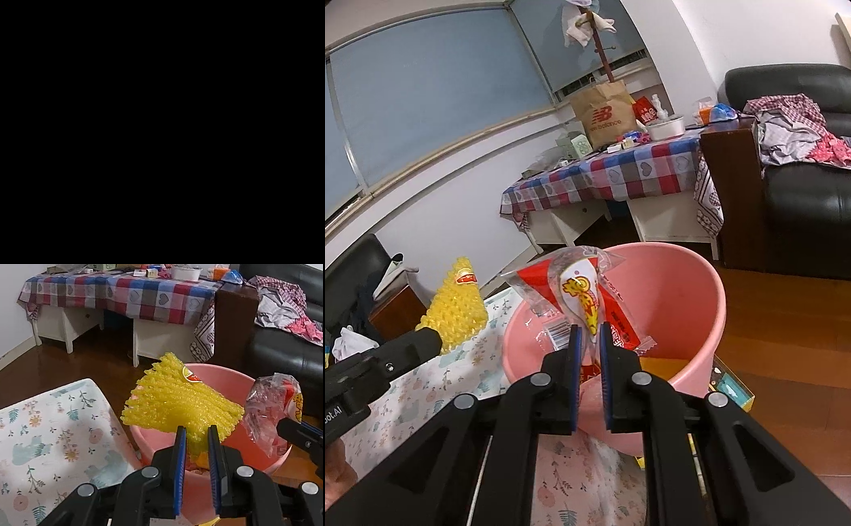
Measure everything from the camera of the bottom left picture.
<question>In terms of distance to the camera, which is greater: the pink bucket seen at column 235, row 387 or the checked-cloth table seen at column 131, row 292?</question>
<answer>the checked-cloth table</answer>
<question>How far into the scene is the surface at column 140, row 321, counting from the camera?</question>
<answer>about 106.1 cm</answer>
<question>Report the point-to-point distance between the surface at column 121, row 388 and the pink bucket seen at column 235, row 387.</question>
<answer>about 83.8 cm</answer>
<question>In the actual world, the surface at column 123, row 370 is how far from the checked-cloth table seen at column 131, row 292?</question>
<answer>about 47.1 cm</answer>
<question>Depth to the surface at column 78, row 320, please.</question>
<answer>about 133.5 cm</answer>
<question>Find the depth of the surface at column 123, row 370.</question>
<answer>about 124.0 cm</answer>
